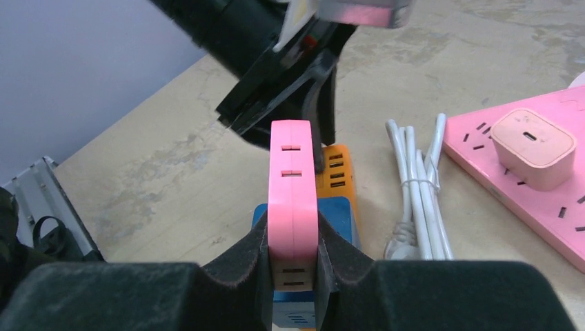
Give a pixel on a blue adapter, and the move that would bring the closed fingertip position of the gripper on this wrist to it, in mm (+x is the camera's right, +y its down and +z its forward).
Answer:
[338, 214], offset (24, -1, 20)

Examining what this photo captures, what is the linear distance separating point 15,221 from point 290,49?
26.1 cm

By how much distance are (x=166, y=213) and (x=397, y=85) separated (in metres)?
0.306

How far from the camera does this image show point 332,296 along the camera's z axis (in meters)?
0.070

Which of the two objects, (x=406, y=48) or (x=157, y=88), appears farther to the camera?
(x=157, y=88)

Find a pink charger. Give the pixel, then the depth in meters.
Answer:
(534,148), 0.176 meters

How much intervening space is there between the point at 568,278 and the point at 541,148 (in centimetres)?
9.0

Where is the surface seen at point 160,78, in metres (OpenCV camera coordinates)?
(-0.251, -0.166, 0.543)

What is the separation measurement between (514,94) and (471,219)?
0.516 feet

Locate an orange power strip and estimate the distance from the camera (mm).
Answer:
(338, 169), 264 mm

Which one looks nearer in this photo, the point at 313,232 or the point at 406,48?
the point at 313,232

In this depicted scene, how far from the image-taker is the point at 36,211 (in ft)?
1.294

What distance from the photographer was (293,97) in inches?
7.25

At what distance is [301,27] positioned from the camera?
15.8cm

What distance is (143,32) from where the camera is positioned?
19.67 inches

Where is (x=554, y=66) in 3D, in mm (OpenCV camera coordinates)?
(268, -108, 310)

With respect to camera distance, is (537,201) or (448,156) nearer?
(537,201)

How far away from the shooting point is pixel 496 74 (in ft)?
1.069

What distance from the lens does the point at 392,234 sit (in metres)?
0.235

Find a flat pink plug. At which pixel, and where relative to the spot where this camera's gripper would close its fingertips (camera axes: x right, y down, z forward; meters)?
[294,180], offset (0.001, -0.022, -0.043)

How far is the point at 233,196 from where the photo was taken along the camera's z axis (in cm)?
32.0
